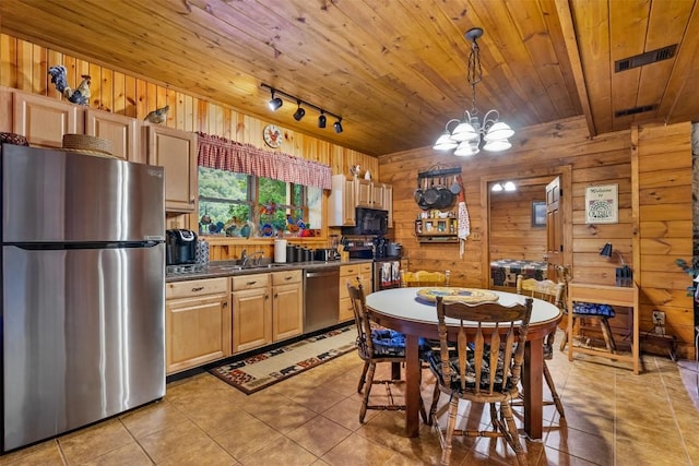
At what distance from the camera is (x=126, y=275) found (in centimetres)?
220

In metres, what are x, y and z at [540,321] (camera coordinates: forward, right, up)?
(1.81, 1.05, -0.49)

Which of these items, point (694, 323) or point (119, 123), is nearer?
point (119, 123)

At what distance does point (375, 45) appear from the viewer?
2.51 meters

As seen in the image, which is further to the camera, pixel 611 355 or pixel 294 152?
pixel 294 152

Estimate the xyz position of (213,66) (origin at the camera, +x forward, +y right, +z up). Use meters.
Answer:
(2.83, -1.17, 1.44)

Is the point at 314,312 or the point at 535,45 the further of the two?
the point at 314,312

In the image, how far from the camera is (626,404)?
2.33m

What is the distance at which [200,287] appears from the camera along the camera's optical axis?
2.78 m

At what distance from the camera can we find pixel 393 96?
3424mm

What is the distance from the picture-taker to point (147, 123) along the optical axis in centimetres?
275

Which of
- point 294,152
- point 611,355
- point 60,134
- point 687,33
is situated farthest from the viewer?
point 294,152

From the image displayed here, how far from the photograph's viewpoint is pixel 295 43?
2.48 meters

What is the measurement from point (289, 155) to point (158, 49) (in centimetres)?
195

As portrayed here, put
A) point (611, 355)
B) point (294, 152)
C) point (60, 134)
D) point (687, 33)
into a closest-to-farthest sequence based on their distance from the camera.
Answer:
point (687, 33), point (60, 134), point (611, 355), point (294, 152)

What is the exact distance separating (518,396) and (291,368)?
1.88 m

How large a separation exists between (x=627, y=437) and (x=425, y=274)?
176cm

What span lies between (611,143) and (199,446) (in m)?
4.83

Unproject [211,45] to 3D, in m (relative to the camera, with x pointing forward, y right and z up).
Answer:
(2.52, -1.06, 1.45)

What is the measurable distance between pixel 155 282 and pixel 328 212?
281 centimetres

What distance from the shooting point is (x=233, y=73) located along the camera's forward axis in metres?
2.95

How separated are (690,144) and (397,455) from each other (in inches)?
153

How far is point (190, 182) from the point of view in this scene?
303cm
